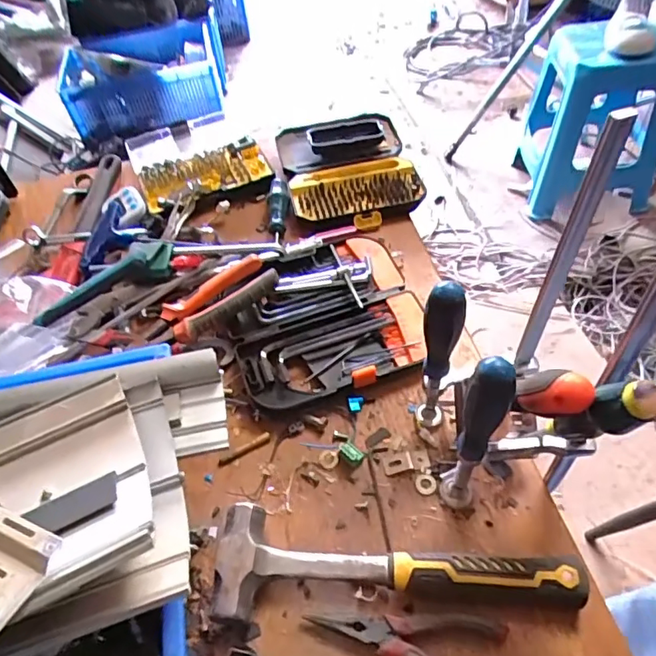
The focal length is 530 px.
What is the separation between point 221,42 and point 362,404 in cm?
218.7

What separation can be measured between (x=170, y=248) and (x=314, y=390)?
256mm

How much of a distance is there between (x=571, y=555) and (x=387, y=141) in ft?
1.880

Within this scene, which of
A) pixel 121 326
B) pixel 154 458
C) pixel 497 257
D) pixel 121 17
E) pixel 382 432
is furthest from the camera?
pixel 121 17

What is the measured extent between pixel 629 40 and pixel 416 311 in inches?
45.08

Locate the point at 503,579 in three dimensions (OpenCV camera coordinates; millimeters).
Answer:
(138, 199, 416)

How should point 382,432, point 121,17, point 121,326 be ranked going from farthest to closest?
point 121,17
point 121,326
point 382,432

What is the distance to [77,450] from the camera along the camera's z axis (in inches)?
15.23

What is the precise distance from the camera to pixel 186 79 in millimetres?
1787

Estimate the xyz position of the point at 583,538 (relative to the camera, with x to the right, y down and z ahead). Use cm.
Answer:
(50.6, 41.8, 104.6)

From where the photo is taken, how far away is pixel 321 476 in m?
0.503

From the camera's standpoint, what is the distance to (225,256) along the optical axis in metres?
0.651

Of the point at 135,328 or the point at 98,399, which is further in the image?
the point at 135,328

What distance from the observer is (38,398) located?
42.5cm

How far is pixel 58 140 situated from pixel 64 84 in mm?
210

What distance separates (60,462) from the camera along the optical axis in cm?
38.0

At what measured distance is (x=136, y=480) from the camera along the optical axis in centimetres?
35.2

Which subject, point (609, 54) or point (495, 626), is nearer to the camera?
point (495, 626)

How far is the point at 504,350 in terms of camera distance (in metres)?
1.284

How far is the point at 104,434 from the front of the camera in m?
0.394

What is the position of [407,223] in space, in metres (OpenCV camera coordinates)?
(0.104, -0.136, 0.690)

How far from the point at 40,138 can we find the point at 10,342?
1.671 meters
